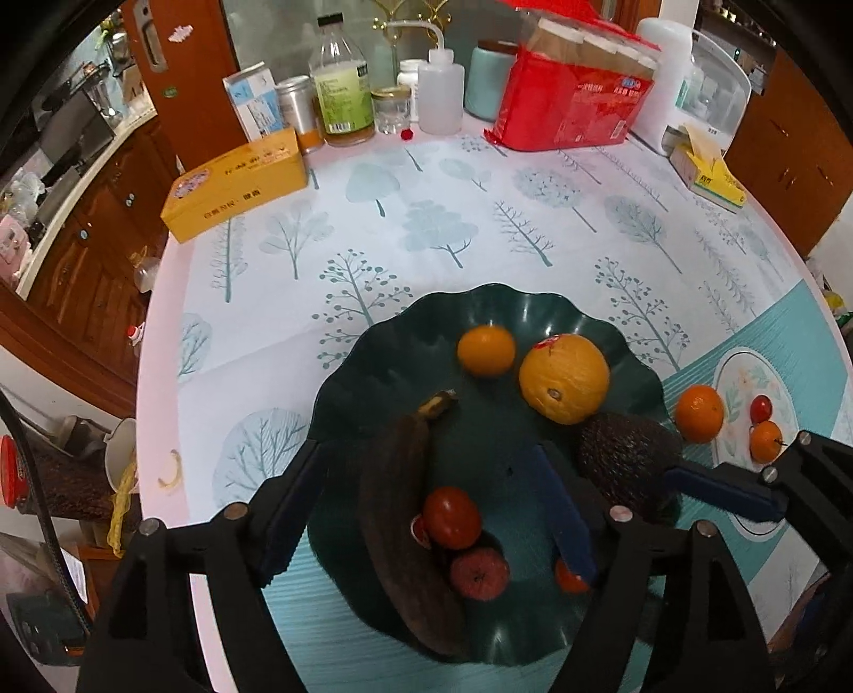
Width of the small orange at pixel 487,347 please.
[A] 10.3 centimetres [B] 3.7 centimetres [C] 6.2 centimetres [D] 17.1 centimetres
[B] 3.7 centimetres
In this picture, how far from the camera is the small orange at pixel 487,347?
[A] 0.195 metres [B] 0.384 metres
[A] 0.195 metres
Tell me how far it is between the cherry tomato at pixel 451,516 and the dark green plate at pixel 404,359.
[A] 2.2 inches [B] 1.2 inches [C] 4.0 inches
[C] 4.0 inches
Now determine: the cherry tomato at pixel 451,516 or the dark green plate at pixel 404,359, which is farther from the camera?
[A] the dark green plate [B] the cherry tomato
[A] the dark green plate
